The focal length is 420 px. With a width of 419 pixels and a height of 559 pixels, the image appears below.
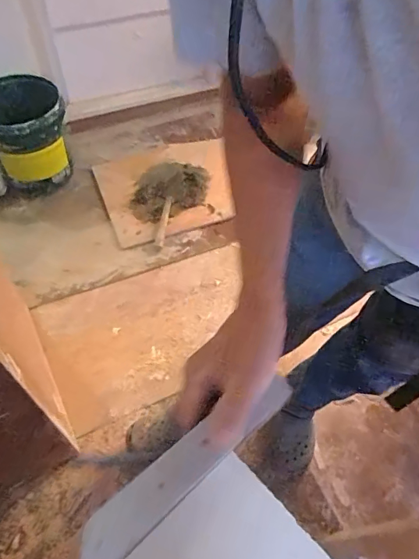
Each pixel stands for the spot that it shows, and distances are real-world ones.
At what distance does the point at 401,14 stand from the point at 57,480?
1.152 m

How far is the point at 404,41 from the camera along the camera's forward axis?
0.206 meters

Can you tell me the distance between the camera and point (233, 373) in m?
0.353

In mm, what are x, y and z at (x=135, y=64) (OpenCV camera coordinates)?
(-333, -962, 1896)

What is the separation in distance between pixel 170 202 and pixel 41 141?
19.27 inches

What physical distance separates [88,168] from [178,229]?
1.627 ft

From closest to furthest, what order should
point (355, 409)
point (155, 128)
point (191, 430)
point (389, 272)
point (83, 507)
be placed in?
point (191, 430) → point (389, 272) → point (83, 507) → point (355, 409) → point (155, 128)

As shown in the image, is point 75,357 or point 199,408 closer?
point 199,408

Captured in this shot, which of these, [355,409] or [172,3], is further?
[172,3]

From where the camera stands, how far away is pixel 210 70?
6.739 feet

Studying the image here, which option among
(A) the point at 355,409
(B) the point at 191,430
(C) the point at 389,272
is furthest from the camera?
(A) the point at 355,409

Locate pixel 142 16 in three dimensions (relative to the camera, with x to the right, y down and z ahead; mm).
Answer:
(-294, -1152, 1854)

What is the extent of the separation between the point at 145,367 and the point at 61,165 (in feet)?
2.702

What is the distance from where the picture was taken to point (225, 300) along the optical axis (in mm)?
1368

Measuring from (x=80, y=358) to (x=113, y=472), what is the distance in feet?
1.084

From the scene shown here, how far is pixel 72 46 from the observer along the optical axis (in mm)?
1678

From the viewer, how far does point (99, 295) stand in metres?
1.335

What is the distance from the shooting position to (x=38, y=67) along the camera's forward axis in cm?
151.9

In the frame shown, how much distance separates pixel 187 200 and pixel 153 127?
48.4cm

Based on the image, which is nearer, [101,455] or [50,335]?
[101,455]

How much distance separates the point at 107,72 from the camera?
1824mm

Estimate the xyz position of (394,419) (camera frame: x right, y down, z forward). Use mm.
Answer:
(530, 403, 1200)

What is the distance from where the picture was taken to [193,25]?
1.969 meters
